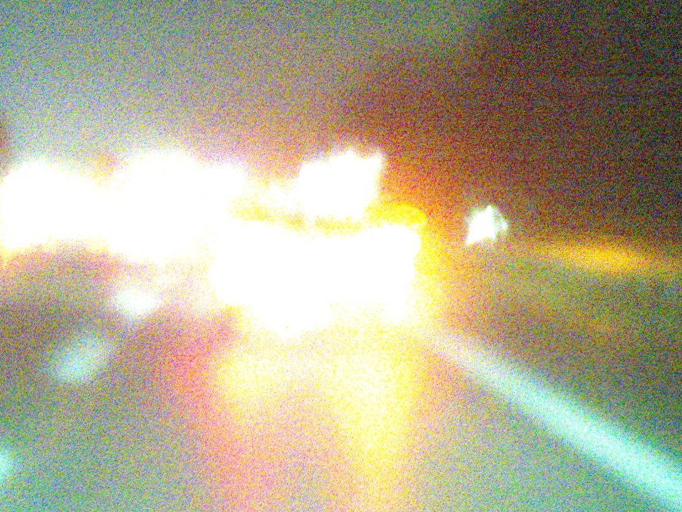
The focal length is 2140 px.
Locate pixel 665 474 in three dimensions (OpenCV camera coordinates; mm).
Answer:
(1836, 1224, 12200)

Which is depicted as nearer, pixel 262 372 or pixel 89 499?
pixel 89 499

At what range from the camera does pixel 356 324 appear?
21.0 metres

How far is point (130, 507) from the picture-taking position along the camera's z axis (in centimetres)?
1083

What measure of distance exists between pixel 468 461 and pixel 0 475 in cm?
287

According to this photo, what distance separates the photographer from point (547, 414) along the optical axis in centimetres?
1607

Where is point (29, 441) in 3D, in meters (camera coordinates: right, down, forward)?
(-1.97, 1.17, 13.52)

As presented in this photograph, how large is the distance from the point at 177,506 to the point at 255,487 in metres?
0.96

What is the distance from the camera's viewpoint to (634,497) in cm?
1140

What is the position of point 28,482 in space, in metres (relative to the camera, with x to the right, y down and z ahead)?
(-1.70, 1.22, 11.61)

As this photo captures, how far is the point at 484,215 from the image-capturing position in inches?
1987

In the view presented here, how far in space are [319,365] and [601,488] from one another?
30.0ft

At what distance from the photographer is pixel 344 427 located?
14.5 metres

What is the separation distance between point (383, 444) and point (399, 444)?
113mm

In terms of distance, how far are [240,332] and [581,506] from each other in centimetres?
1034

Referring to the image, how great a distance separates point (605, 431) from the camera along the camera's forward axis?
14.5 m

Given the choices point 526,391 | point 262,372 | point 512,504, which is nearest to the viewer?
point 512,504

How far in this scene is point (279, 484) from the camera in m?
11.5

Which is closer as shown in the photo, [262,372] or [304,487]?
[304,487]

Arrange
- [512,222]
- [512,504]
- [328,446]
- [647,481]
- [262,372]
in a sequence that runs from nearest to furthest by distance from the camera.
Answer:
[512,504], [647,481], [328,446], [262,372], [512,222]

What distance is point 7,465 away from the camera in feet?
40.6

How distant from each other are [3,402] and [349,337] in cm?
585
